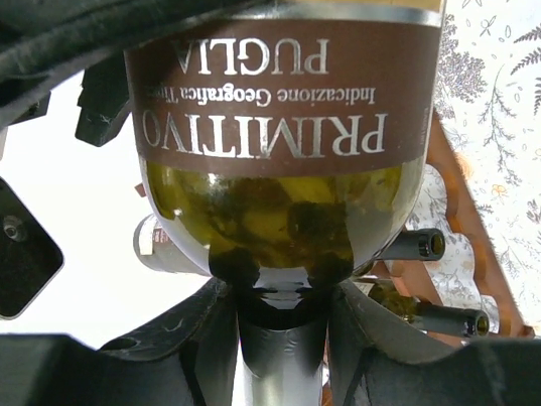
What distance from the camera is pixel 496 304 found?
526 millimetres

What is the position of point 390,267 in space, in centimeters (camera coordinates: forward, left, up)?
(40.2, -12.5, -6.7)

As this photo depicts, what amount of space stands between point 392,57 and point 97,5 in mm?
51

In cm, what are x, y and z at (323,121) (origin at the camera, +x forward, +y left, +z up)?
(7.4, -1.0, 1.5)

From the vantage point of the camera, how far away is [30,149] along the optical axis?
1.936 feet

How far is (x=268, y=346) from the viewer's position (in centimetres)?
11.0

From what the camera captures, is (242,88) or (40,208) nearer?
(242,88)

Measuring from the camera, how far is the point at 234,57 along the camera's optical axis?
0.070 metres

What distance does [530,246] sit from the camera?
432 millimetres

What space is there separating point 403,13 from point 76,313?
0.629m

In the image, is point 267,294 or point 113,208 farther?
point 113,208

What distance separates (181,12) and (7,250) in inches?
4.51

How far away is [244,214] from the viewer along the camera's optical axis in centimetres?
8.2

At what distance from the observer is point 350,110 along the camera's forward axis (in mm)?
74

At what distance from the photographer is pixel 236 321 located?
0.087 meters

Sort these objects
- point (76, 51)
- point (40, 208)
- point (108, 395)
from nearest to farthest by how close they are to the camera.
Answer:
point (108, 395)
point (76, 51)
point (40, 208)

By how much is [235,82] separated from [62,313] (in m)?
0.612

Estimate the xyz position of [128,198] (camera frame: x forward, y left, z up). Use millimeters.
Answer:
(640, 227, 6)

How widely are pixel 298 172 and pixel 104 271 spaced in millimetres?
601

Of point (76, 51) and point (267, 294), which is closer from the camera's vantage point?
point (76, 51)

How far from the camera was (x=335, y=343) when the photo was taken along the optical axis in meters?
0.073

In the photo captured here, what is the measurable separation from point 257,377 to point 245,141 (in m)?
0.077

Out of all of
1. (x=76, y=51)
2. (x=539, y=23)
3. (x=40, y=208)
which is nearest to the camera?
(x=76, y=51)
